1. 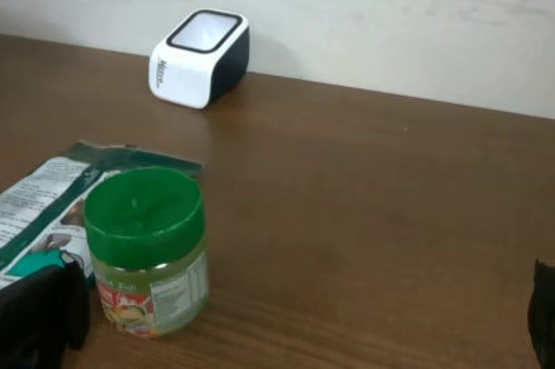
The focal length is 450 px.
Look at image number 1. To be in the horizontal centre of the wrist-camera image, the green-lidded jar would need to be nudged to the right.
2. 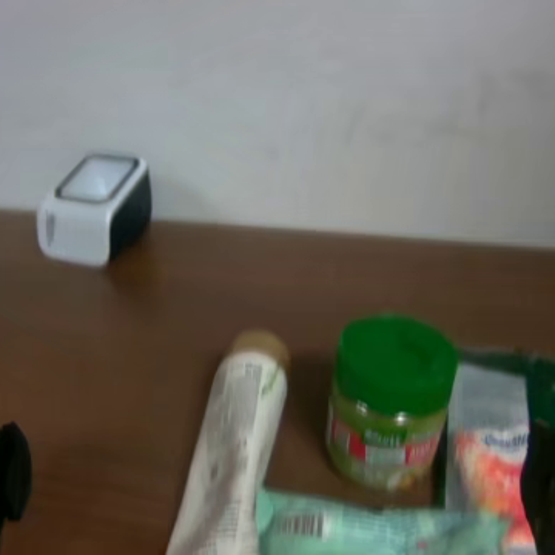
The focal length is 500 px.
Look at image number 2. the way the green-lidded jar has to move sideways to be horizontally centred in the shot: left.
